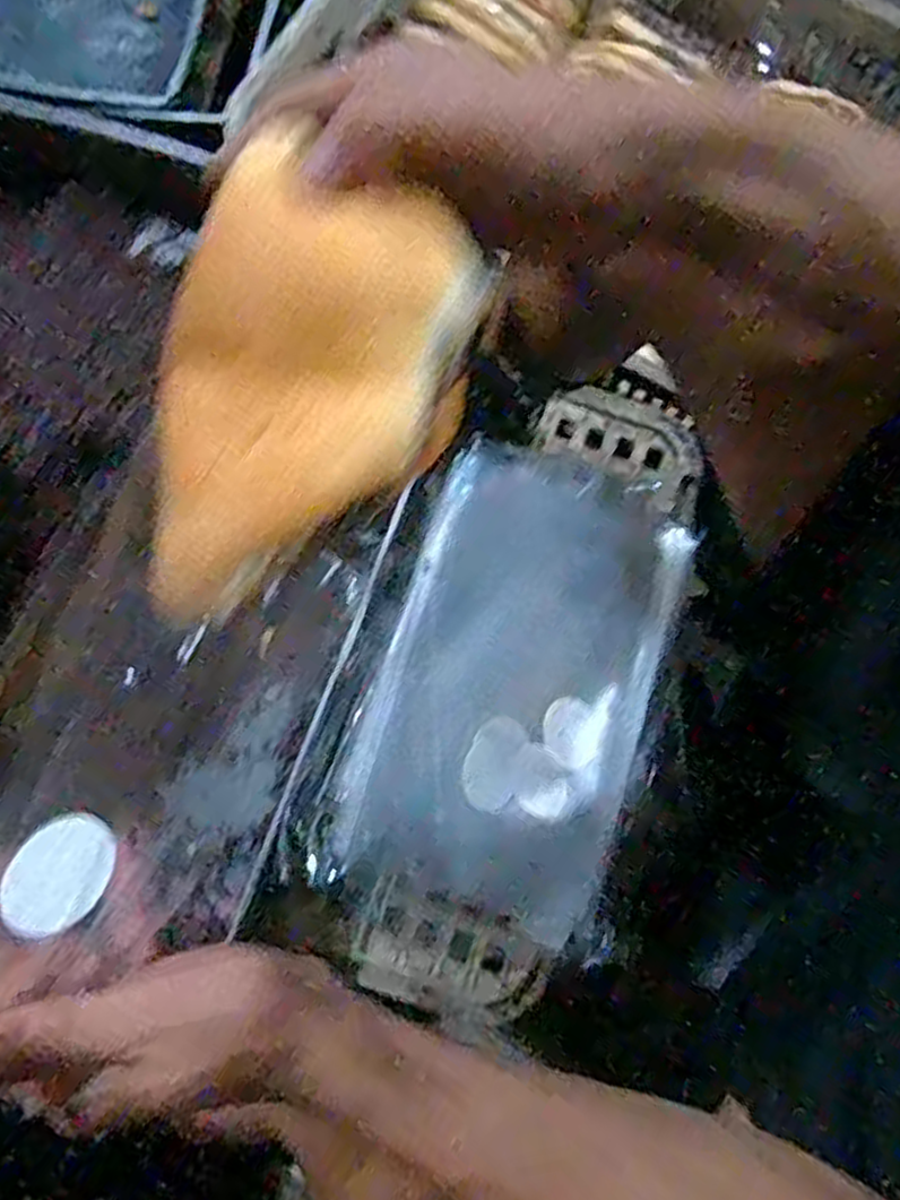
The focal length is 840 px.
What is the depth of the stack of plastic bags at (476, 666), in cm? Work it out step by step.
Edges: (588, 464), (449, 904)
Actual span ≈ 26.5 cm
Span in the image = √((588 − 449)² + (904 − 464)²) = 461 px
Distance = focal length × actual span ÷ span in the image = 840 × 26.5 ÷ 461 = 48.3 cm
